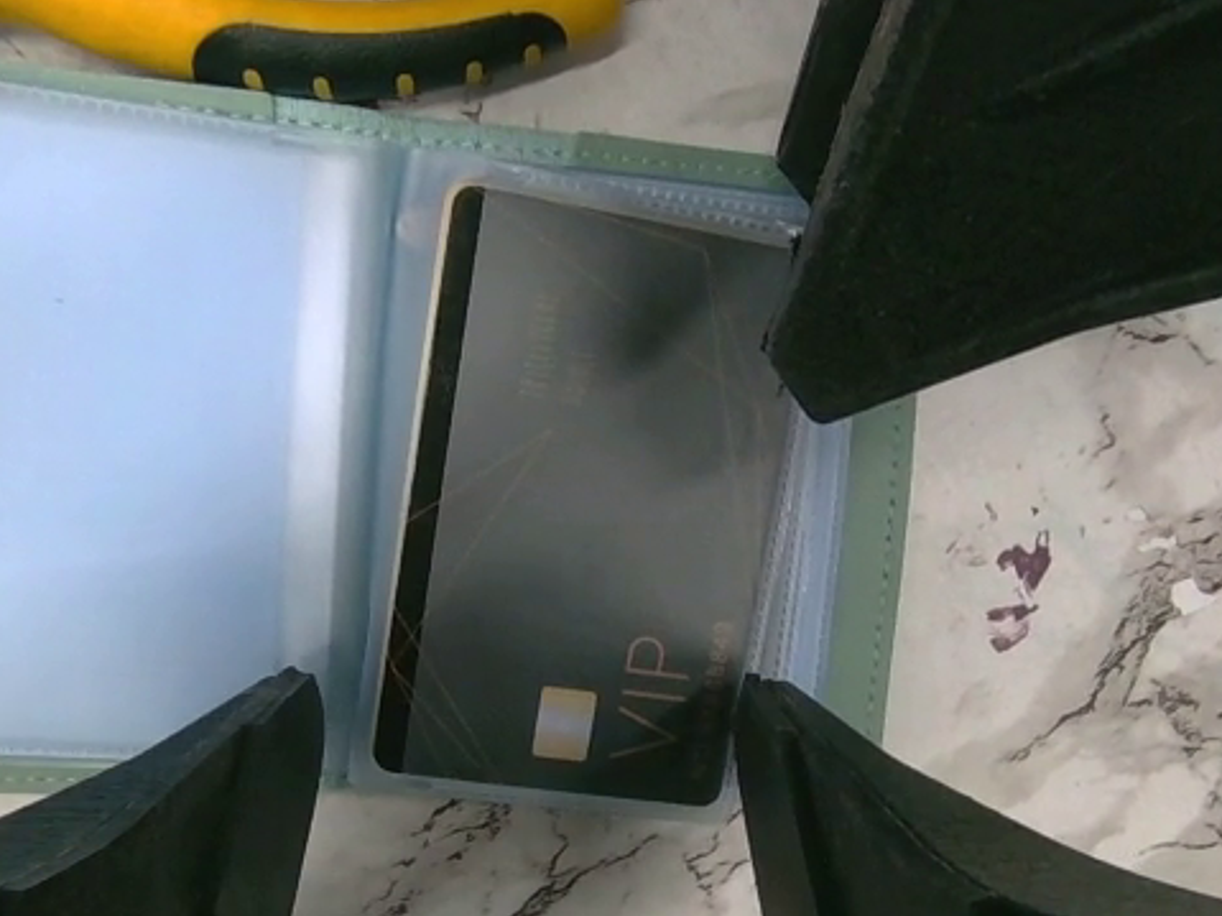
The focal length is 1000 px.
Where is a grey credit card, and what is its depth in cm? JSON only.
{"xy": [605, 409], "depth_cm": 14.2}
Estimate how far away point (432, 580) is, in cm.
14.6
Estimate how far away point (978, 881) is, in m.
0.074
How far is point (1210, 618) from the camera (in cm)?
18.3
